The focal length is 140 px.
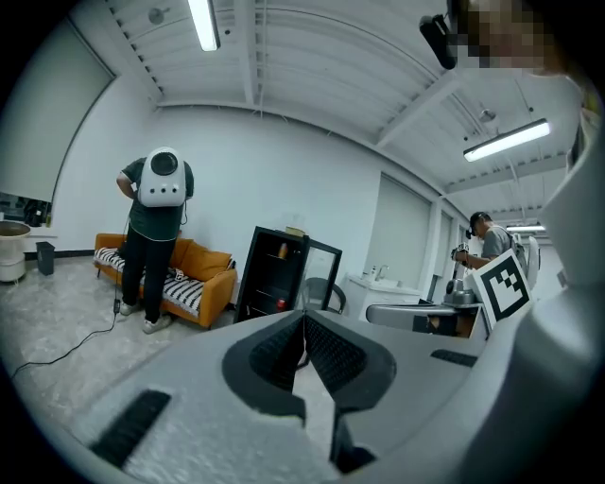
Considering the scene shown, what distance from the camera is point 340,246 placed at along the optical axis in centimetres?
179.4

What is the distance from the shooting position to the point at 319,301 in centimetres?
99.9

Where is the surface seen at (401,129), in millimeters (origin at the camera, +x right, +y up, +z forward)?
(1259, 1442, 1344)

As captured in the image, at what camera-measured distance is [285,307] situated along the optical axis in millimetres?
1064

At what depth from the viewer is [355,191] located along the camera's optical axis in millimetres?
1876

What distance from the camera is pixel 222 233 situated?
154.0 centimetres

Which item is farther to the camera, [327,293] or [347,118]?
[347,118]

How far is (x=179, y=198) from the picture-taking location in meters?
0.74

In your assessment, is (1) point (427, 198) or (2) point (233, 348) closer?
(2) point (233, 348)

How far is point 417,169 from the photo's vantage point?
1.99 metres

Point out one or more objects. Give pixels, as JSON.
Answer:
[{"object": "shelf", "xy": [277, 309]}]

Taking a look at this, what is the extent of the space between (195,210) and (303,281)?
158.7cm

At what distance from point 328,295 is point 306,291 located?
201 millimetres

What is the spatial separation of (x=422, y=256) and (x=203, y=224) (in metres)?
3.60

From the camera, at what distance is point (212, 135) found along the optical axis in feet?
5.00

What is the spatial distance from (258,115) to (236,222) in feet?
5.36

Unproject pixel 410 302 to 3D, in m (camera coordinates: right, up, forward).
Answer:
(1.370, -0.784, 1.495)

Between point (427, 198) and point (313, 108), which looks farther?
point (427, 198)
